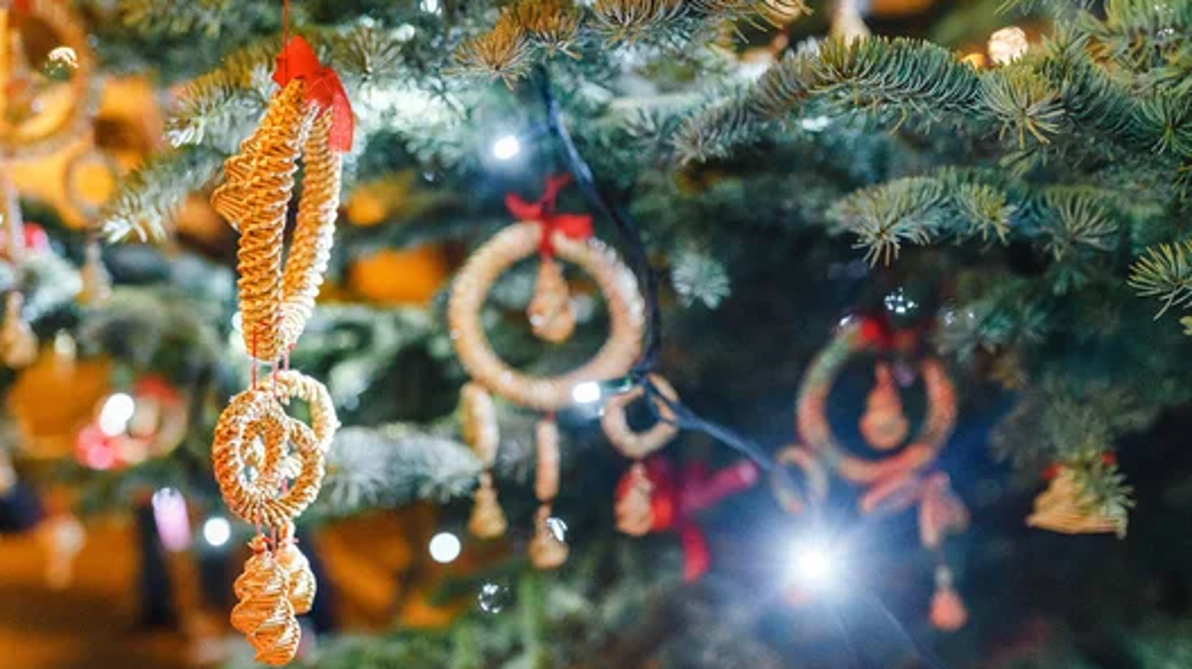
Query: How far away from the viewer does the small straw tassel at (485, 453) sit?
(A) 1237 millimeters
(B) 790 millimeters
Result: B
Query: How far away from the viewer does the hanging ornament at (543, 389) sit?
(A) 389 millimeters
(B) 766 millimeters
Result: B
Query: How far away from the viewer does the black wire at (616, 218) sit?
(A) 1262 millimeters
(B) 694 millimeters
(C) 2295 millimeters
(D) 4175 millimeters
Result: B
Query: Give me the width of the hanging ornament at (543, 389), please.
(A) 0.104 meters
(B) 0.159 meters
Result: A
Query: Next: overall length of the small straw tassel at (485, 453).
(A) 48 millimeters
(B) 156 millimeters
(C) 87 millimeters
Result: C
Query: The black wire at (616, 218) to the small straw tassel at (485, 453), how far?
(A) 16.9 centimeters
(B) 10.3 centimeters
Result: A
